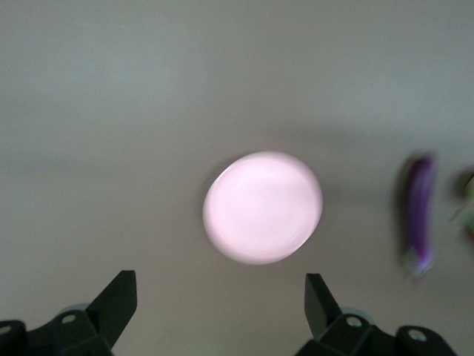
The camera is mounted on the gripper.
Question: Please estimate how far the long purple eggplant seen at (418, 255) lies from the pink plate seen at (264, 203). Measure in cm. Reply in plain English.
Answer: About 29.9 centimetres apart.

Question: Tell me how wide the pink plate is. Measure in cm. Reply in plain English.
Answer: I'd put it at 21.7 centimetres.

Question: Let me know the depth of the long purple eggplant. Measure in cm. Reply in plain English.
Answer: Around 51.9 centimetres.

